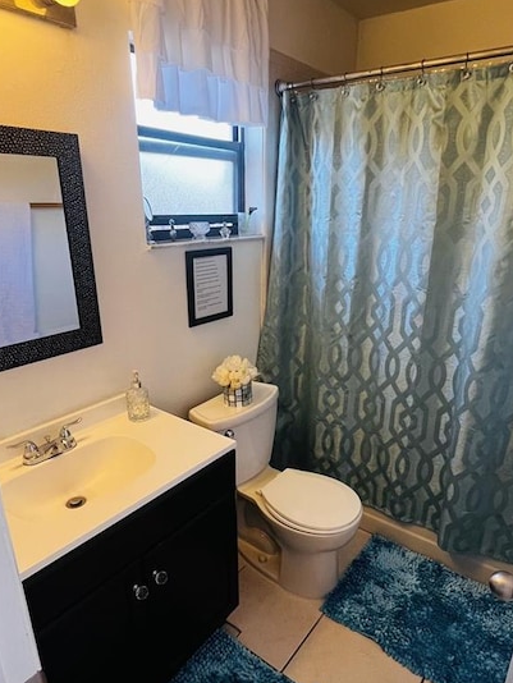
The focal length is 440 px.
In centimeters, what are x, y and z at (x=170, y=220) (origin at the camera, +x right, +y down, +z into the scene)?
(-32, -46, 174)

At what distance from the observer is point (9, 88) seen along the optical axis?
122 cm

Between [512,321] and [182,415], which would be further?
[182,415]

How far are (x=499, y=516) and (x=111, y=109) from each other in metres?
2.04

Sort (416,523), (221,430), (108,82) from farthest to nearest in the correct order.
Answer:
(416,523)
(221,430)
(108,82)

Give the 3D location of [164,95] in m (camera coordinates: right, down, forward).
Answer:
(-0.28, -0.77, 1.46)

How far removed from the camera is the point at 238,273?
6.46 ft

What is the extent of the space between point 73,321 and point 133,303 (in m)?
0.23

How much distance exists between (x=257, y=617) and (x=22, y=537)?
104 centimetres

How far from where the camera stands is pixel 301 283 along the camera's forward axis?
2058 millimetres

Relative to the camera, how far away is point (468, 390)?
1.63 metres

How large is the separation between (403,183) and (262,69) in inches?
27.0

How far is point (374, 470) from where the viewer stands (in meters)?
2.02

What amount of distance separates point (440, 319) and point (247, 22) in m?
1.29

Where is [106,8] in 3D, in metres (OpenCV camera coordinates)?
(-0.43, -0.97, 1.37)

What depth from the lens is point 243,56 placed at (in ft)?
5.36

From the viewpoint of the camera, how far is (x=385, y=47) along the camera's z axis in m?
2.22

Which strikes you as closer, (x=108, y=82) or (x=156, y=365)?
(x=108, y=82)

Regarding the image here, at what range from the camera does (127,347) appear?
1600mm

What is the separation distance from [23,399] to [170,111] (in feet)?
3.36

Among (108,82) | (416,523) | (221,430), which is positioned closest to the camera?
(108,82)

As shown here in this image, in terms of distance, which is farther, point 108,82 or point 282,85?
point 282,85

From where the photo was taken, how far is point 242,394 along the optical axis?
5.81 ft
